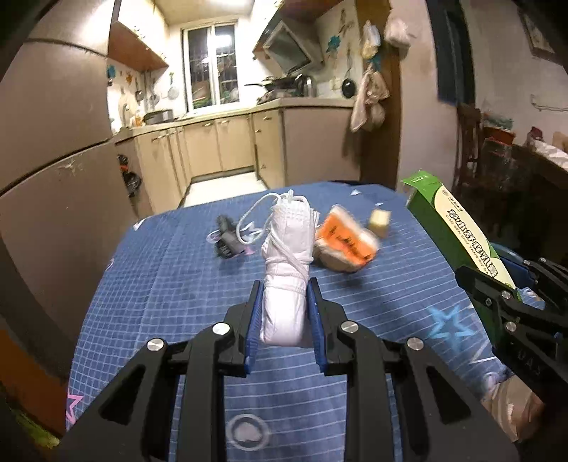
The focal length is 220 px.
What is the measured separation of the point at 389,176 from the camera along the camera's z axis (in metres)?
1.134

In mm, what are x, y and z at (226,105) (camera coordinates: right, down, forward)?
(-824, -1798, 2548)

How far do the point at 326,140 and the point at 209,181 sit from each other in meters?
1.748

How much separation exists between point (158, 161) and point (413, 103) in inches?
64.34

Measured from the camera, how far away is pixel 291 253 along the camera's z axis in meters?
0.116

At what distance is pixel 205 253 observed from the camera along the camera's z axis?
1.119 ft

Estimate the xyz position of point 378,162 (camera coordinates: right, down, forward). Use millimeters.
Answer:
(554, -436, 1174)

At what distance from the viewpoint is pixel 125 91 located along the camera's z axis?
1.422 metres

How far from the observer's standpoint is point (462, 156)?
1142mm

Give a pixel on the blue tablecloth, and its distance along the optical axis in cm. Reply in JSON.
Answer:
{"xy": [177, 284], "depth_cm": 27.8}

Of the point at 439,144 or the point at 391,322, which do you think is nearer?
the point at 391,322

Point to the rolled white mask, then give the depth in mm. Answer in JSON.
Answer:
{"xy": [284, 284], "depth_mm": 110}

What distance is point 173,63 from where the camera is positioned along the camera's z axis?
1922 mm

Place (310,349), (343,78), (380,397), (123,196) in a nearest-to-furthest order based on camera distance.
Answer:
(380,397), (310,349), (123,196), (343,78)

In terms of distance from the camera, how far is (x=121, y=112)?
139.2cm

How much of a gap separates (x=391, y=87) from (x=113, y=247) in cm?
140.1

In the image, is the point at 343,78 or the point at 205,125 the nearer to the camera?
the point at 343,78

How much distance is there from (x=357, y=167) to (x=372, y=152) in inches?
6.29

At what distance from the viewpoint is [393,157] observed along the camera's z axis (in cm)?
105.5
